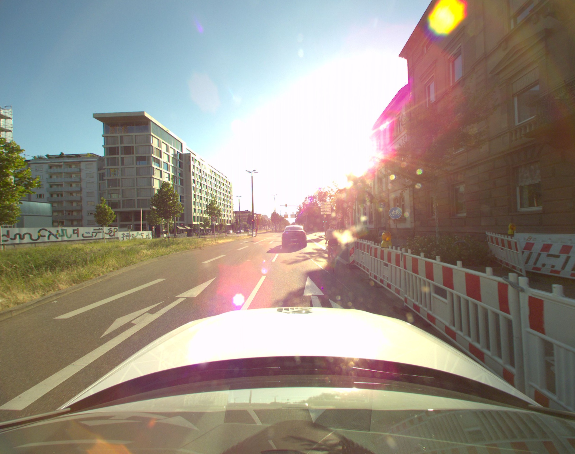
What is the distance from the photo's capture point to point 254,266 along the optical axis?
8646 millimetres

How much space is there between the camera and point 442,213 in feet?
44.5

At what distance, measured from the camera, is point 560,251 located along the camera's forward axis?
5.39 meters

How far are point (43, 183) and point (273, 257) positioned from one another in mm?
9985

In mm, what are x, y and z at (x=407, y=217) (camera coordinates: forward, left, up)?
(18111, -10213, 787)

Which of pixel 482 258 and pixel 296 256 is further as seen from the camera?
pixel 296 256

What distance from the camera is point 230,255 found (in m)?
12.6

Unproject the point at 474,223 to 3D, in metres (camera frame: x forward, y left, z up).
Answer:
(11.18, -9.88, 0.16)

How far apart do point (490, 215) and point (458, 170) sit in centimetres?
318

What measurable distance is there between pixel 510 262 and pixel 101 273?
12713 millimetres

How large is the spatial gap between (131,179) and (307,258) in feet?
234

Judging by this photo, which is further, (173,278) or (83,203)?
(83,203)

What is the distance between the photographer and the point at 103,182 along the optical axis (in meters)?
67.7

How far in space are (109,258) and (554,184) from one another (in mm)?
17004

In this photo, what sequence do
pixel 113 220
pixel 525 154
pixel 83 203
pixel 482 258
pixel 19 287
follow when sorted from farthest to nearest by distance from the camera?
1. pixel 83 203
2. pixel 113 220
3. pixel 525 154
4. pixel 482 258
5. pixel 19 287

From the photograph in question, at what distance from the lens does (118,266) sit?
8.85 metres

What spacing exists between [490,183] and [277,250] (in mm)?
11734

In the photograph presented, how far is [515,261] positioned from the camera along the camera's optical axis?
6.33 meters

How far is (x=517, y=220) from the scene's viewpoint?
886cm

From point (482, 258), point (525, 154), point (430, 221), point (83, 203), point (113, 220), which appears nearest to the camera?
point (482, 258)

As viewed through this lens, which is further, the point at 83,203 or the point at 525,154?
the point at 83,203

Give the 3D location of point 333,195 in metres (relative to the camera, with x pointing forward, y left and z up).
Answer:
(27.71, -5.98, 4.00)

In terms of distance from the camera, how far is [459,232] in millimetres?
12216
